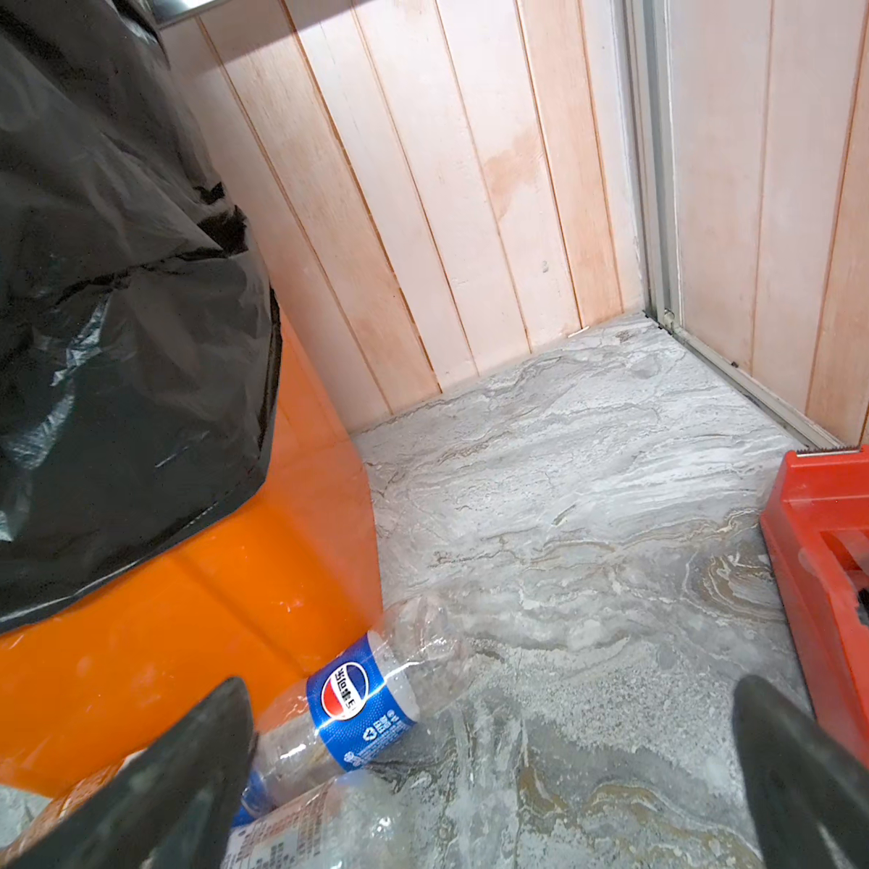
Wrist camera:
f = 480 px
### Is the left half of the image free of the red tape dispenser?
Yes

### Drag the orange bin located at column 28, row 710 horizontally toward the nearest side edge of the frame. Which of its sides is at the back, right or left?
Right

